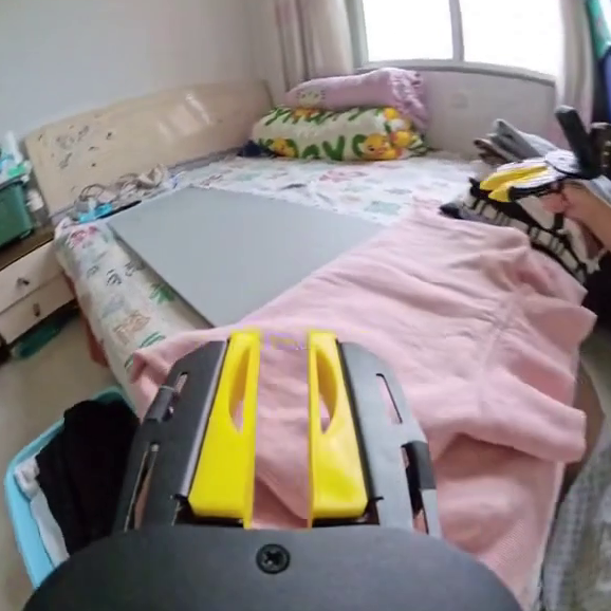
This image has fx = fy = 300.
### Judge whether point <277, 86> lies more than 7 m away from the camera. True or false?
false

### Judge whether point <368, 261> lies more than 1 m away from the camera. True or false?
false

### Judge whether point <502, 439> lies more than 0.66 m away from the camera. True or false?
false

